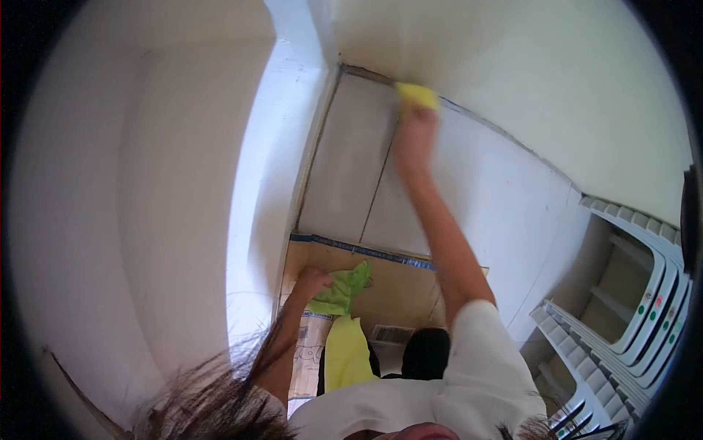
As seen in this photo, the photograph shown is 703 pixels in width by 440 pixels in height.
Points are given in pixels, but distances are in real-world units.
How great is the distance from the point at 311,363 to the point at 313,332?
141 mm

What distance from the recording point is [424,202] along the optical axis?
1.060 feet

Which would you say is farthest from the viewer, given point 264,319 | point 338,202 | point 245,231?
point 338,202

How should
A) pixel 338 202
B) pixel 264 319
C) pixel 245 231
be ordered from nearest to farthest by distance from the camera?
pixel 245 231 → pixel 264 319 → pixel 338 202

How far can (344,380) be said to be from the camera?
0.387 m

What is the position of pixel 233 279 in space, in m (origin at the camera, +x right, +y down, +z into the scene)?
(-0.264, 0.125, 0.431)

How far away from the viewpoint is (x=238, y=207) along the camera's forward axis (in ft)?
1.290

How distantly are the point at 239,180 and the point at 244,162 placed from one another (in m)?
0.036

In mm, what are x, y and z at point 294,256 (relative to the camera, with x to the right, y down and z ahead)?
(-136, 79, 498)

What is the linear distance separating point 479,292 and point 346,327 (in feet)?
1.079

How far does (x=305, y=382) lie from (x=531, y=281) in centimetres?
81.9

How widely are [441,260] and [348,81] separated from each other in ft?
3.468

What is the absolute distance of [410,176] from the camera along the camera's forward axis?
0.336 metres

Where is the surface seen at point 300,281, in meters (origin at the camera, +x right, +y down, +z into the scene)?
(-0.124, 0.138, 0.499)

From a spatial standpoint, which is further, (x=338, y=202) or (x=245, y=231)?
(x=338, y=202)

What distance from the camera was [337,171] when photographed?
107.6 cm

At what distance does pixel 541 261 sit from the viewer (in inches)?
20.86

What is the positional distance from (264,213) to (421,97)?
0.350m

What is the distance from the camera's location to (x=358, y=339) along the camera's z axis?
46.3 cm

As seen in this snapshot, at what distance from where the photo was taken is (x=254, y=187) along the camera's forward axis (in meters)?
0.383

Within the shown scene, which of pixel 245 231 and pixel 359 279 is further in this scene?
pixel 359 279

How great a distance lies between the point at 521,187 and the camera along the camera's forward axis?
1.557 ft

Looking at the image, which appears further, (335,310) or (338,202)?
(338,202)
